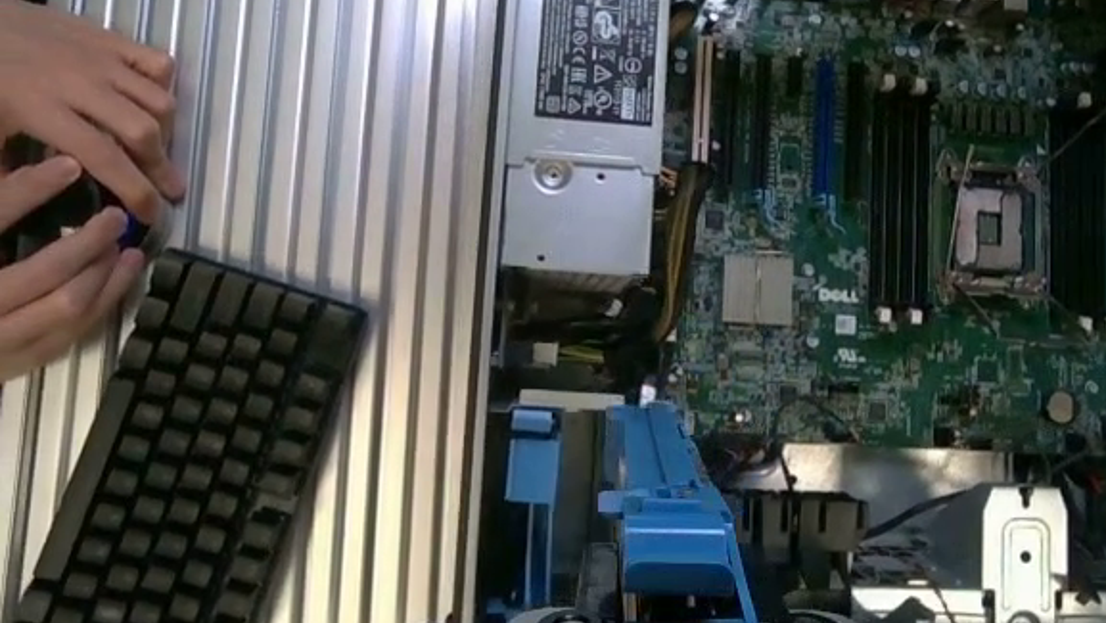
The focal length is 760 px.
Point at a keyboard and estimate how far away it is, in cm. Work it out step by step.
Pixel: (138, 612)
Edges: (71, 475), (276, 551)
Apparent size = √((276 - 71)² + (551 - 475)²) = 219 px
Real size ≈ 12.0 cm
Distance from the camera = focal length × real size / apparent size = 760 × 12.0 / 219 = 41.6 cm
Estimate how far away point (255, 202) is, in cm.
46.9
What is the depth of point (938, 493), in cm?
47.6
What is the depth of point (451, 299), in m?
0.476
